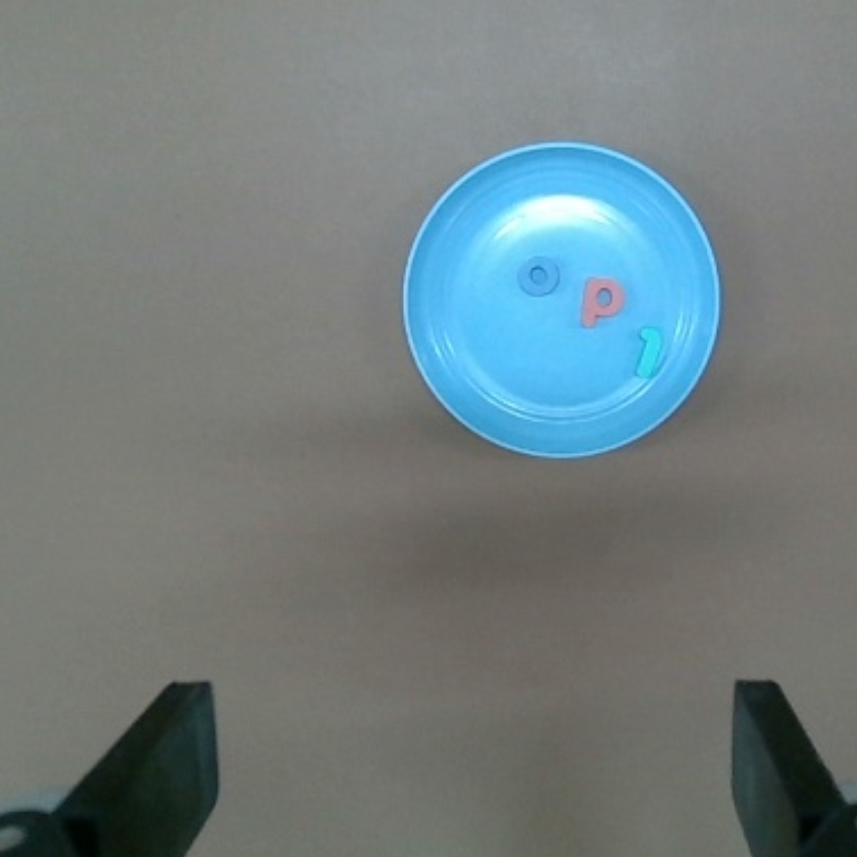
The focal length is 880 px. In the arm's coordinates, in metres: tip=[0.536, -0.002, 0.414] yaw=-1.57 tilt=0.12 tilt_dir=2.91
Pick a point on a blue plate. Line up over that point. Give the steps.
Blue plate: pixel (563, 268)
Where the gripper would land: (534, 332)
Gap right in the image ≈ 0.019 m
Gap up in the image ≈ 0.040 m
Image right, in the arm's axes = (cos(yaw), sin(yaw)) = (cos(-1.57), sin(-1.57)) = (0.001, -1.000)
Image up, in the arm's axes = (-sin(yaw), cos(yaw)) = (1.000, 0.001)
Move = gap right × image right + gap up × image up = 0.019 × (0.001, -1.000) + 0.040 × (1.000, 0.001) = (0.040, -0.019) m
New position = tip + move = (0.536, -0.002) + (0.040, -0.019) = (0.576, -0.021) m
Distance to move = √(0.040² + (-0.019)²) = 0.044 m
Already lined up (within 0.02 m)? 0.044 ≥ 0.02, so no
